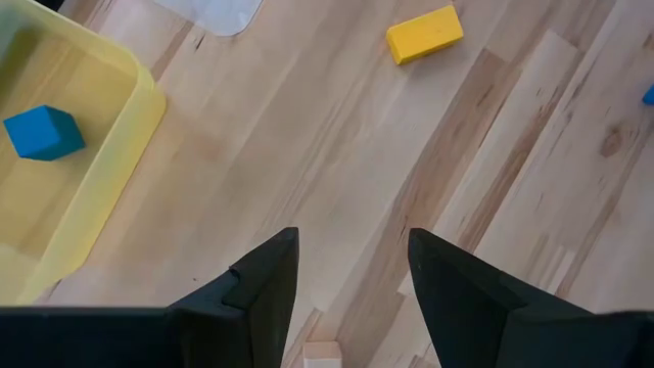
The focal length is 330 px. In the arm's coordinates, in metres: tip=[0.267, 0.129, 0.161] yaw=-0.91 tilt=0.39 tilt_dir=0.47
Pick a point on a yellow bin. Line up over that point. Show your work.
Yellow bin: pixel (134, 102)
Spot straight below the gripper: (326, 217)
Error right in the picture ≈ -0.128 m
Error up in the picture ≈ 0.078 m
Picture right, in the arm's axes = (cos(yaw), sin(yaw)) = (cos(-0.91), sin(-0.91)) = (0.614, -0.790)
Picture up, in the arm's axes = (-sin(yaw), cos(yaw)) = (0.790, 0.614)
Move = error right × picture right + error up × picture up = -0.128 × (0.614, -0.790) + 0.078 × (0.790, 0.614) = (-0.017, 0.149) m
Target = tip + move = (0.267, 0.129) + (-0.017, 0.149) = (0.250, 0.278) m
Length of the move = √((-0.017)² + 0.149²) = 0.150 m
Lined up before moving (within 0.02 m)? 0.150 ≥ 0.02, so no
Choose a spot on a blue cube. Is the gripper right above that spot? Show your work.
Blue cube: pixel (44, 134)
Spot straight below the gripper: (326, 217)
Error right in the picture ≈ -0.202 m
Error up in the picture ≈ 0.062 m
Picture right, in the arm's axes = (cos(yaw), sin(yaw)) = (cos(-0.91), sin(-0.91)) = (0.614, -0.790)
Picture up, in the arm's axes = (-sin(yaw), cos(yaw)) = (0.790, 0.614)
Move = error right × picture right + error up × picture up = -0.202 × (0.614, -0.790) + 0.062 × (0.790, 0.614) = (-0.075, 0.198) m
Target = tip + move = (0.267, 0.129) + (-0.075, 0.198) = (0.192, 0.327) m
Length of the move = √((-0.075)² + 0.198²) = 0.212 m
Lined up (within 0.02 m)? 0.212 ≥ 0.02, so no
